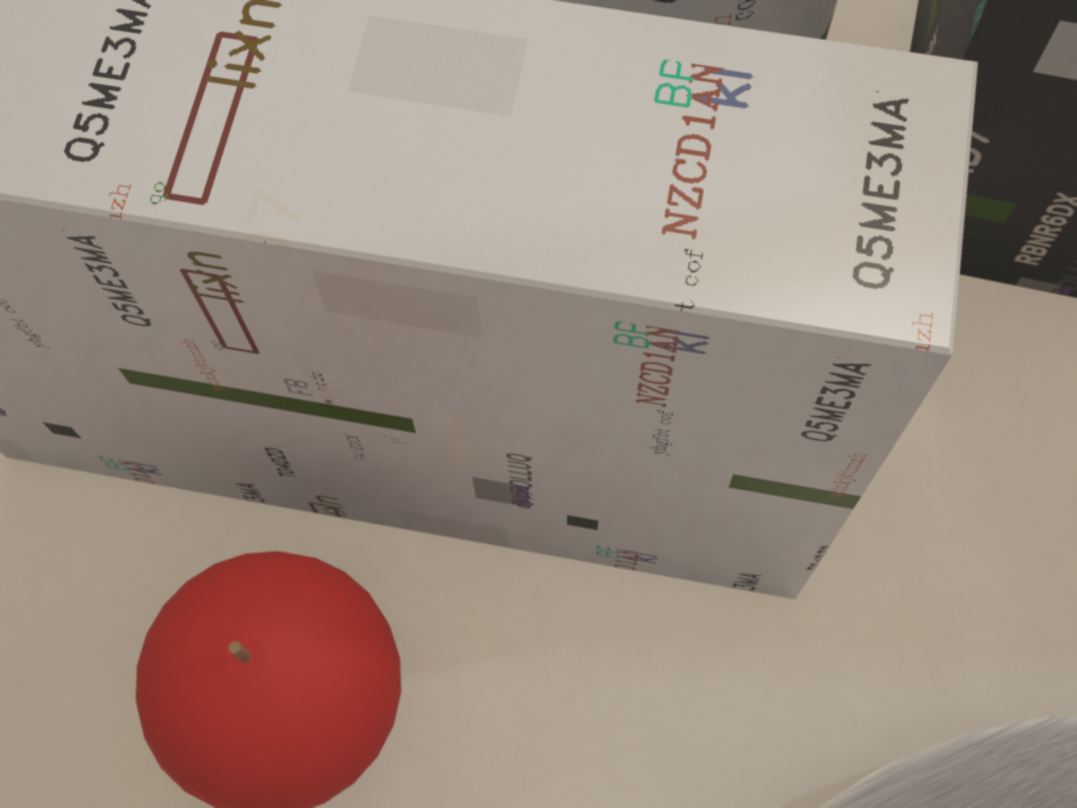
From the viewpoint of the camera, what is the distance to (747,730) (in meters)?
0.343

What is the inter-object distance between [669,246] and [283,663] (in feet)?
0.441

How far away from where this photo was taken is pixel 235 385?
0.936 ft

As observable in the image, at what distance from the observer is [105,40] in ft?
0.771

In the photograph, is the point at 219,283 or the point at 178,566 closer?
the point at 219,283

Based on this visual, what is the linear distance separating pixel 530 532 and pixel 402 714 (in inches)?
2.19

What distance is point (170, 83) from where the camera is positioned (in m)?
0.232

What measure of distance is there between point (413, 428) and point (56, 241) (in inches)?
3.31

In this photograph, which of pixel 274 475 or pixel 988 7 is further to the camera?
pixel 274 475

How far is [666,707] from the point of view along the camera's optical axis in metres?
0.345

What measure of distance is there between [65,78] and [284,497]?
0.485 ft

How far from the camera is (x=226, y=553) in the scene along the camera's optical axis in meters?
0.362

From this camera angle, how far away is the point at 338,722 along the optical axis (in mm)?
299

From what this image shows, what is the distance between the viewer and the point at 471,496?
0.325m

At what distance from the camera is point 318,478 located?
1.098 ft

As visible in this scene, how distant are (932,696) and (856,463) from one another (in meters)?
0.112

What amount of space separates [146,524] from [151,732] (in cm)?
7.6

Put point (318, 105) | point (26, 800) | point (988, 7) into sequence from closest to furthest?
point (318, 105) < point (988, 7) < point (26, 800)

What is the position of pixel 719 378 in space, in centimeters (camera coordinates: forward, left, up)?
(23.6, -3.1, 0.4)

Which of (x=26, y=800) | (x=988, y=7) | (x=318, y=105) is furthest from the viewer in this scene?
(x=26, y=800)

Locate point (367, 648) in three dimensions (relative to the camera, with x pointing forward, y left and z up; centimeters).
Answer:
(30.7, 3.8, -5.4)

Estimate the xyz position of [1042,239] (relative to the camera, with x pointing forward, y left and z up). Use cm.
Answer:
(36.2, -13.2, 4.3)

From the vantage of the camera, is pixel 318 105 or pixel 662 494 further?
pixel 662 494
